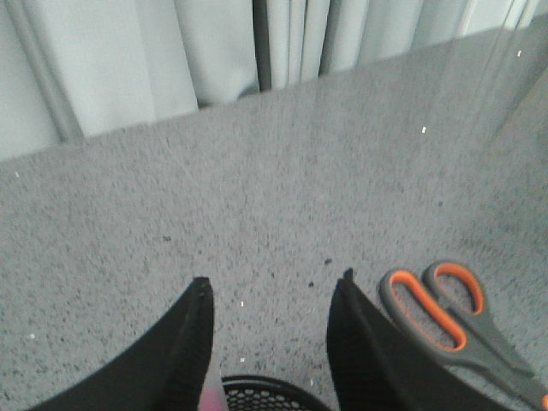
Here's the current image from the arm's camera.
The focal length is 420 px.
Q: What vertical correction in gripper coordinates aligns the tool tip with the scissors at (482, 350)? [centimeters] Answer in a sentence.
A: For the arm to point straight at the scissors at (482, 350), its up/down shift in the tool frame is 12.3 centimeters down.
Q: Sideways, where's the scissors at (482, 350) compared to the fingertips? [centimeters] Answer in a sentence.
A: The arm's lateral step to align the jaws with the scissors at (482, 350) is 13.6 centimeters right.
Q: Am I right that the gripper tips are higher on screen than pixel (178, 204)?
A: No.
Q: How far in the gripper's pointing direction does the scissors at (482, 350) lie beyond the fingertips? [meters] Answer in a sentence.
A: The remaining forward travel before the fingers are even with the scissors at (482, 350) is 0.122 meters.
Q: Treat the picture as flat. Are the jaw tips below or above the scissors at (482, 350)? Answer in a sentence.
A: The jaw tips appear above the scissors at (482, 350) in the picture.
